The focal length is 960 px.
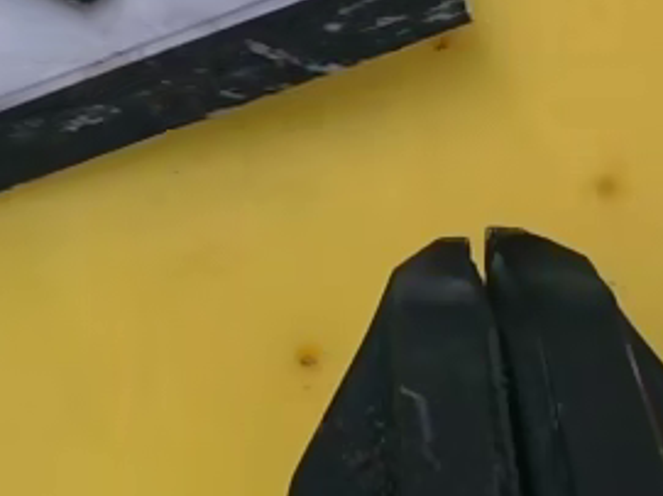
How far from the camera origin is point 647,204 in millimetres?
134

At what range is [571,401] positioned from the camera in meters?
0.069

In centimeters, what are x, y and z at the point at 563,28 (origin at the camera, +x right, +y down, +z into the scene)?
(3.6, -3.3, 14.2)

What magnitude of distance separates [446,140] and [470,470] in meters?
0.080

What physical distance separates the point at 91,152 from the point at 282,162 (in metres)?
0.027

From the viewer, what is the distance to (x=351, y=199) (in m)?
0.137

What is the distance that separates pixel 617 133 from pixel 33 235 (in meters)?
0.086

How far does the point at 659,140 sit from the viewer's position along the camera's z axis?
13.6cm

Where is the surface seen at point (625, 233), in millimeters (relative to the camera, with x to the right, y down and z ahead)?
(42, -2, 133)

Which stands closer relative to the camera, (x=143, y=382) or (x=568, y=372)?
(x=568, y=372)

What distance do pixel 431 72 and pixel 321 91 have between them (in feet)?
0.055

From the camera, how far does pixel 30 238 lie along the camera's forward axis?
14.1 centimetres

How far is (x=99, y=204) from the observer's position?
141mm

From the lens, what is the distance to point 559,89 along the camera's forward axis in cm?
13.9

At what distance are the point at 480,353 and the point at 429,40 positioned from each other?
0.259 feet

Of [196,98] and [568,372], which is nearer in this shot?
[568,372]

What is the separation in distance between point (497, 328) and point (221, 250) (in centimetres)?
6.5

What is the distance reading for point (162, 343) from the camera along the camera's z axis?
13.5cm

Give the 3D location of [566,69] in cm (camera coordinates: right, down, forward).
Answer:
(3.5, -2.7, 14.0)

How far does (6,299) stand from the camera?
0.139 metres

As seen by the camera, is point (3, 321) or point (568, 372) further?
point (3, 321)
